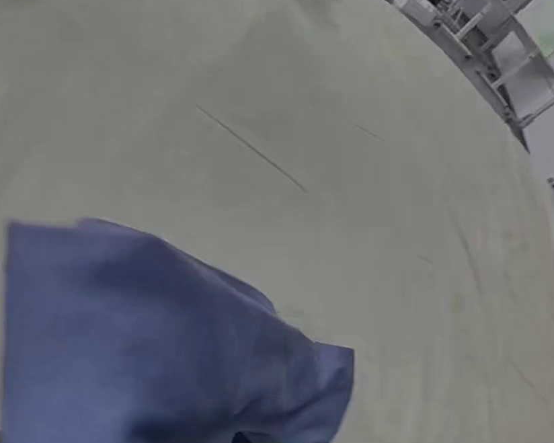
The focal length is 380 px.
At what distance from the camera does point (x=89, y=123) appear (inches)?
Roughly 10.1 in from the viewpoint.

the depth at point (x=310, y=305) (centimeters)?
30.1 cm.

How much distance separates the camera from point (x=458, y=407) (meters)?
Maybe 0.368 m.

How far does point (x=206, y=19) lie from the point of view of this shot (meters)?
0.410 m.

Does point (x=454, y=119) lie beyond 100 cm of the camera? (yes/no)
No.

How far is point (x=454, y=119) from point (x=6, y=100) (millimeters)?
About 743 mm.

